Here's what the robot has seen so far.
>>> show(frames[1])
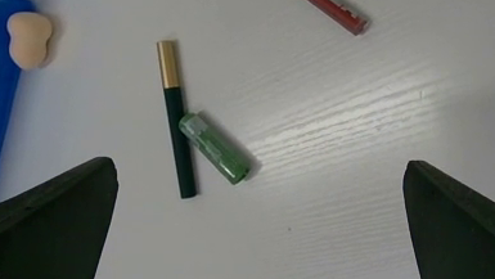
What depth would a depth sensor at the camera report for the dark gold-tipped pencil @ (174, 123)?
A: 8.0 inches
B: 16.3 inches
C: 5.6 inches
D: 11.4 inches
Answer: B: 16.3 inches
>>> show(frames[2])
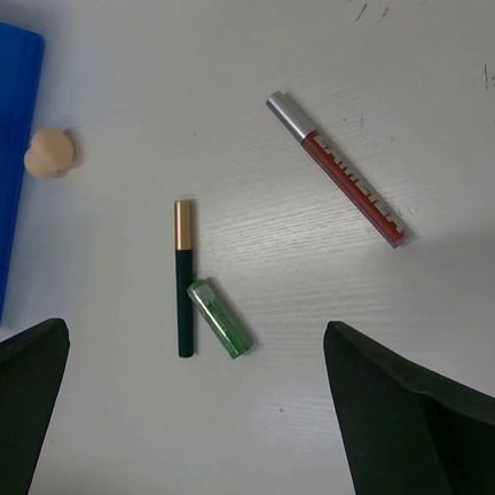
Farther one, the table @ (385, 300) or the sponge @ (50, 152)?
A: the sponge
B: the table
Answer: A: the sponge
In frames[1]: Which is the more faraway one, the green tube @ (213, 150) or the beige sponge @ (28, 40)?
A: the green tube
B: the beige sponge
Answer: B: the beige sponge
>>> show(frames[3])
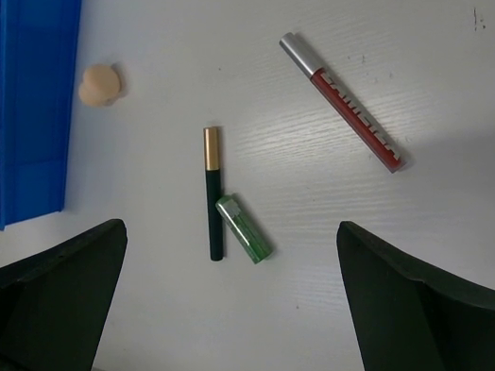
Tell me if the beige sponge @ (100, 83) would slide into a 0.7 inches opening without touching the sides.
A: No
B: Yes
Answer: A: No
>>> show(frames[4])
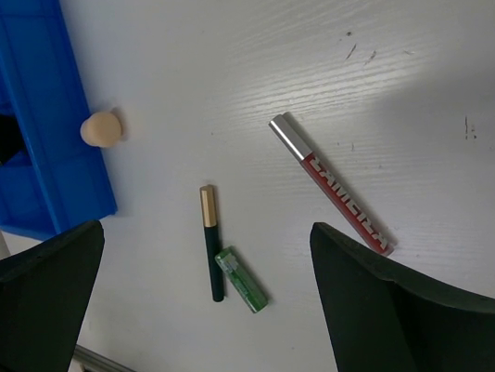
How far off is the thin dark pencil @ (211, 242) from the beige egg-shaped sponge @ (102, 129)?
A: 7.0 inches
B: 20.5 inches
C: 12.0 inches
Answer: A: 7.0 inches
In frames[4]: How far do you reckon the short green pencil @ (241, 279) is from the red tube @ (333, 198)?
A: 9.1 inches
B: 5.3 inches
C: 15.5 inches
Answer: B: 5.3 inches
